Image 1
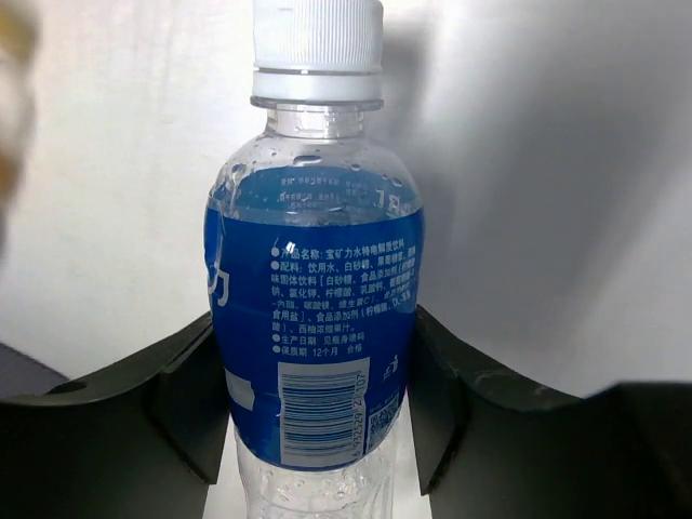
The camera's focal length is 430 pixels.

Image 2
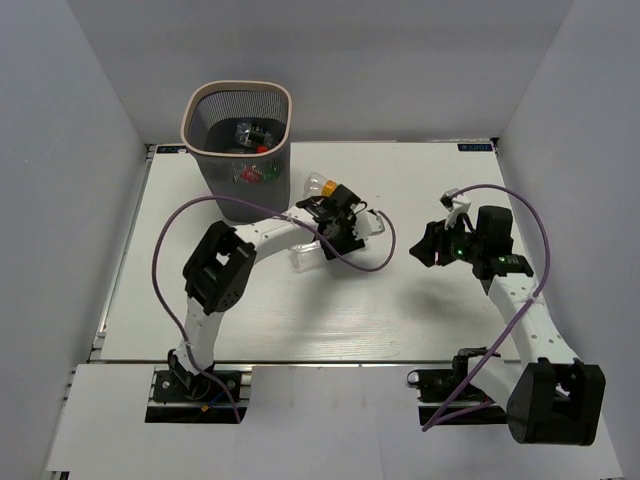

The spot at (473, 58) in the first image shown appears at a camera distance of 13 centimetres.
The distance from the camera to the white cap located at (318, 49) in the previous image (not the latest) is 9 centimetres.
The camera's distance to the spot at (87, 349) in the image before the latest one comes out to 23 centimetres.
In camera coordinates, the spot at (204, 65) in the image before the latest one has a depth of 15 centimetres.
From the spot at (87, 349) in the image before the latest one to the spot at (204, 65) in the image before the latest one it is 17 centimetres.
